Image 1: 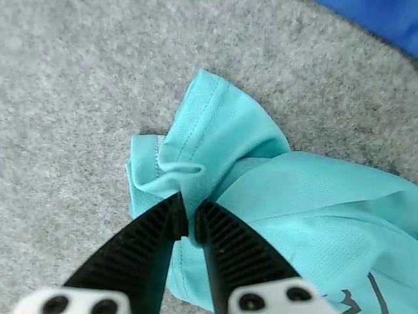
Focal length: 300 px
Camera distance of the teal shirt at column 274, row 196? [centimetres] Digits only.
15
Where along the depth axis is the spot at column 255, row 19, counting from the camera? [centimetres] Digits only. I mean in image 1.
15
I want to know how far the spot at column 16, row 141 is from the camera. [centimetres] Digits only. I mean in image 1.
18
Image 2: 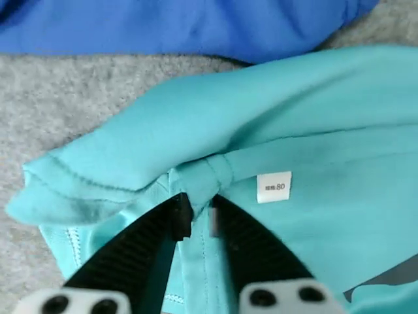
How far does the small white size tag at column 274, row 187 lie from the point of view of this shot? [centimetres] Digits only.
15
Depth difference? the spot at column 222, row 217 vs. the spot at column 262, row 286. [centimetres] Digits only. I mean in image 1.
4
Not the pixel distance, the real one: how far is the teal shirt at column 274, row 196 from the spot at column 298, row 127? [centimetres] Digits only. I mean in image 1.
5
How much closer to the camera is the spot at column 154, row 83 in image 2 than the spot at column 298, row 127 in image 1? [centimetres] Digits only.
4
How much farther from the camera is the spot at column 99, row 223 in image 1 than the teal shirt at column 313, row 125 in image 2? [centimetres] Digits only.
6
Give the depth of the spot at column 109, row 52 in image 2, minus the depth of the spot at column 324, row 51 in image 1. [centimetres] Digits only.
-3
